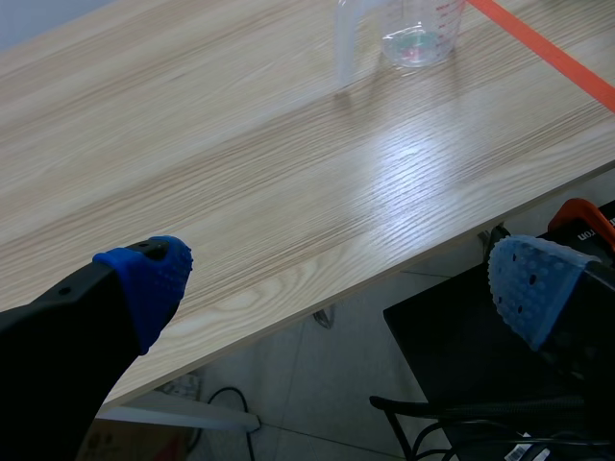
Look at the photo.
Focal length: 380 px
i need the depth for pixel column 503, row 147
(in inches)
12.6in.
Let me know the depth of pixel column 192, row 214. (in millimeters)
353mm.
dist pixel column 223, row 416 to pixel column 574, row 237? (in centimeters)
67.1cm.
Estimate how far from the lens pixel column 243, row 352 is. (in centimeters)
103.5cm.
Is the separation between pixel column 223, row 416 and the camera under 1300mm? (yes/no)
Yes.
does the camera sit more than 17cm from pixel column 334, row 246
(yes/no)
Yes.
